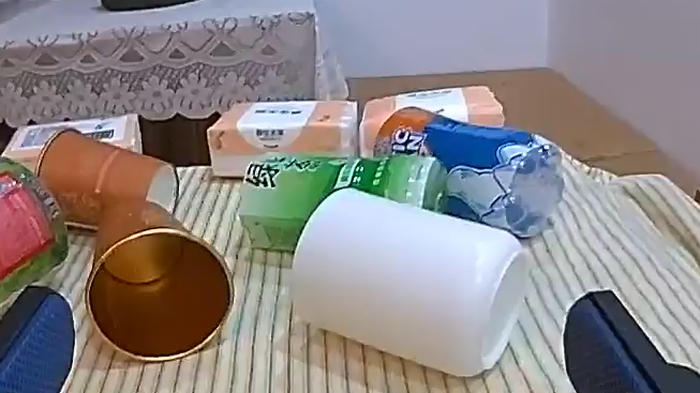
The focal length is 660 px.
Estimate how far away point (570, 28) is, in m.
1.737
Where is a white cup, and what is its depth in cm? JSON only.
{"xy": [417, 284], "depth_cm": 28.0}
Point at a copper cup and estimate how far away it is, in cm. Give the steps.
Pixel: (89, 178)
Endpoints: (90, 227), (118, 147)
Apparent span = √((118 - 90)² + (227 - 147)²) = 85 px
Real span ≈ 5.8 cm
Depth = focal length · real span / apparent span = 660 · 5.8 / 85 = 45.0 cm
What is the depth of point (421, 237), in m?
0.292
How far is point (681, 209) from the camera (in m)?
0.440
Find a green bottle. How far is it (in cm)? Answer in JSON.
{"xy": [286, 187], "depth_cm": 39.6}
